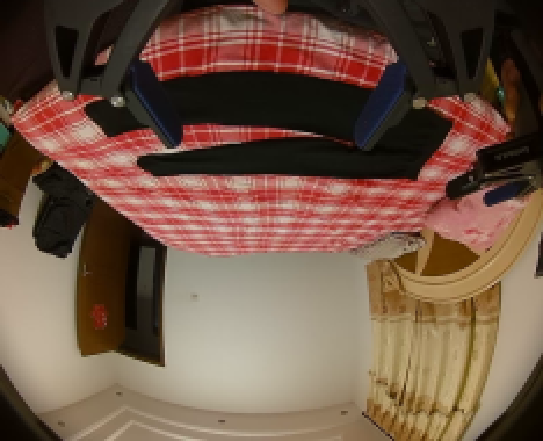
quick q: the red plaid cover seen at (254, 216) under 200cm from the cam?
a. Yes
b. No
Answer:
a. Yes
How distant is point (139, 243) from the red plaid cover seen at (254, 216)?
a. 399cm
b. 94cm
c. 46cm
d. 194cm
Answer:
a. 399cm
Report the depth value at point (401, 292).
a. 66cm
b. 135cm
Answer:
b. 135cm
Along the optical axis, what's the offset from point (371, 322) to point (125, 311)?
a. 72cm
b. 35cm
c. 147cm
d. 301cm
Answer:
c. 147cm
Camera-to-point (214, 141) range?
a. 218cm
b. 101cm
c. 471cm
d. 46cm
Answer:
d. 46cm
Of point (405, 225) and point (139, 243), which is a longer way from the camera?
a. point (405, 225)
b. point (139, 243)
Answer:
b. point (139, 243)
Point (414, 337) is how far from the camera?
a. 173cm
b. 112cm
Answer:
b. 112cm
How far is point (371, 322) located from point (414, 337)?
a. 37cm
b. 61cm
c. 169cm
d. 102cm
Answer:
b. 61cm
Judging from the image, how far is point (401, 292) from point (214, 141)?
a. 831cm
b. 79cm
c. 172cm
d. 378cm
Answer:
c. 172cm
